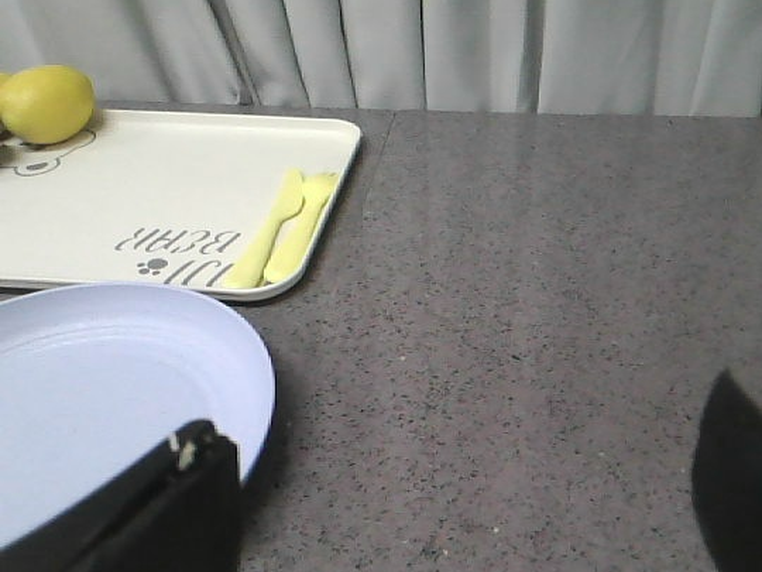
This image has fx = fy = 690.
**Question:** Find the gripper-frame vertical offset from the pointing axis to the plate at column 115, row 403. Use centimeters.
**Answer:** 13 cm down

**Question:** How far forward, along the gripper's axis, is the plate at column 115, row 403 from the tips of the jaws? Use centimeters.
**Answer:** Approximately 24 cm

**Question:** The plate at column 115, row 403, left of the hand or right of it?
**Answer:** Left

